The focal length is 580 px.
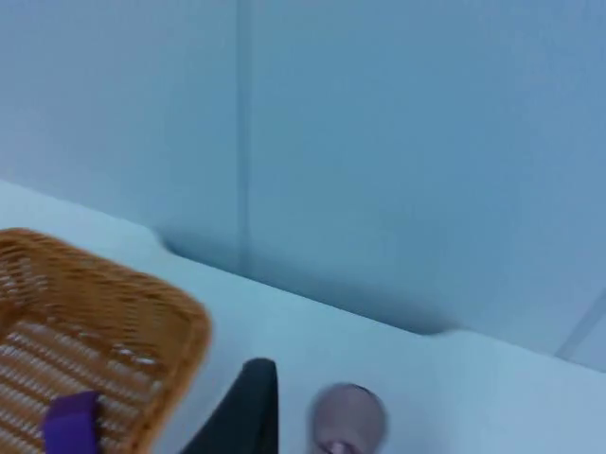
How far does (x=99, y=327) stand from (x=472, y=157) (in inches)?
16.09

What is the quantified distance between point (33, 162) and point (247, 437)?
78.2 cm

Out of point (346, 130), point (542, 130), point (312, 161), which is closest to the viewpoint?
point (542, 130)

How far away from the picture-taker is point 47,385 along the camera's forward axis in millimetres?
577

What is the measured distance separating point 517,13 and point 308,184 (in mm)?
271

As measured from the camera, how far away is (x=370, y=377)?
649 millimetres

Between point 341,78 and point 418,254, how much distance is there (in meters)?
0.224

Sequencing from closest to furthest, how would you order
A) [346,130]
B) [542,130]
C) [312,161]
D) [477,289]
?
[542,130] → [346,130] → [312,161] → [477,289]

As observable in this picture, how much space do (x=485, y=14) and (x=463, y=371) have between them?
0.396 metres

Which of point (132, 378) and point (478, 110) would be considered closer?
point (478, 110)

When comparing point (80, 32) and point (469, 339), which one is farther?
point (469, 339)

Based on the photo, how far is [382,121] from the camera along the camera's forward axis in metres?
0.527

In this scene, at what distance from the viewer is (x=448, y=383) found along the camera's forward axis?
0.649 m

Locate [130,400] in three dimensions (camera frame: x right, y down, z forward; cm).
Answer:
(-16.8, 15.4, 57.0)

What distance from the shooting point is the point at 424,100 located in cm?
49.6

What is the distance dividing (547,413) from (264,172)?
40.4cm

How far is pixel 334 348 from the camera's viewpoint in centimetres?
67.3

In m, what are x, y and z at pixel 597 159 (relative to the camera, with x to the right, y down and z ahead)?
(0.242, -0.069, 0.477)

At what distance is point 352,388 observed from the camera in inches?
21.06

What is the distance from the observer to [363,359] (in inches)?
26.19

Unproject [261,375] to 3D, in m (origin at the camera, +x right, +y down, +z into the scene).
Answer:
(-0.007, 0.024, 0.105)

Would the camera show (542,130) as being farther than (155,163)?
No

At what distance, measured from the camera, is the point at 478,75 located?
0.462 m
